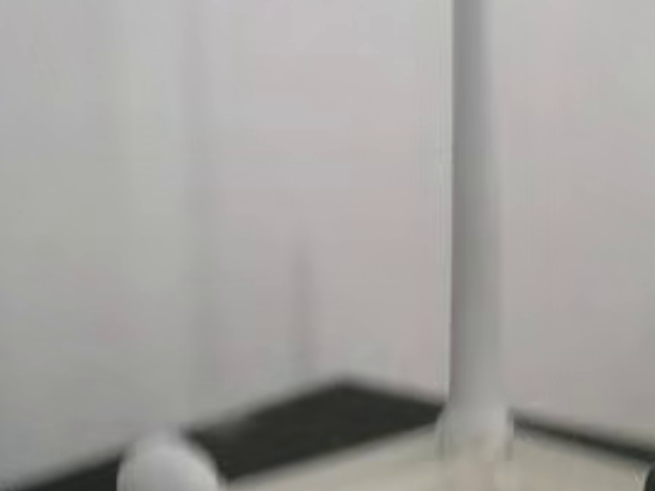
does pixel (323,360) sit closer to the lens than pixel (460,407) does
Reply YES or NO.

NO

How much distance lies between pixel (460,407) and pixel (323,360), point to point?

9.3 inches

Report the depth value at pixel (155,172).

29.9 inches

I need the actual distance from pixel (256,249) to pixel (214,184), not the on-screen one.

2.7 inches

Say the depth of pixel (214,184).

31.5 inches

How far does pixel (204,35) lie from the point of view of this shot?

31.1 inches

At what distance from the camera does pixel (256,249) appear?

32.8 inches

